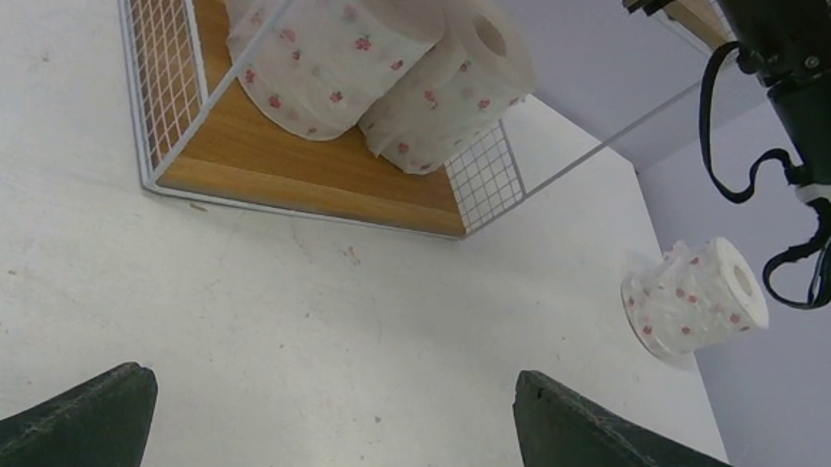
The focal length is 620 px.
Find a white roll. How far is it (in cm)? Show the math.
Position in the image: (693, 299)
Endpoints: (675, 244), (708, 345)
Size in pixels = sqrt((708 - 675)**2 + (345 - 244)**2) = 106 px
Real size ~ 12.2 cm
Depth = focal length * real size / size in pixels = 620 * 12.2 / 106 = 71.4 cm
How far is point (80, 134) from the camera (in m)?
0.366
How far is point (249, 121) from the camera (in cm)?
43.9
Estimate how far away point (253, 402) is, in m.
0.372
